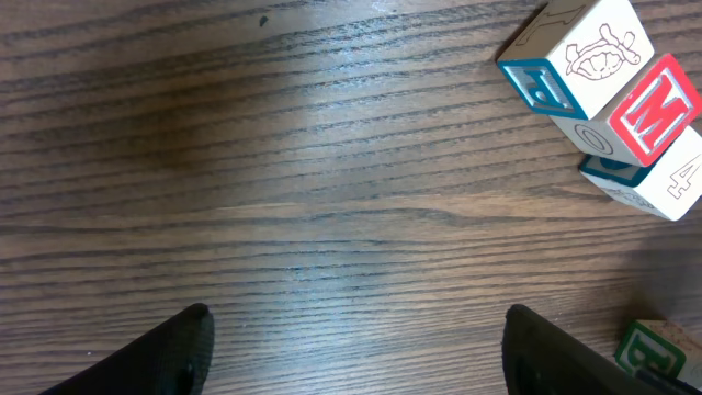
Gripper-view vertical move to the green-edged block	down
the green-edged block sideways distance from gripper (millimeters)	right: 165
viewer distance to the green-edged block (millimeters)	189
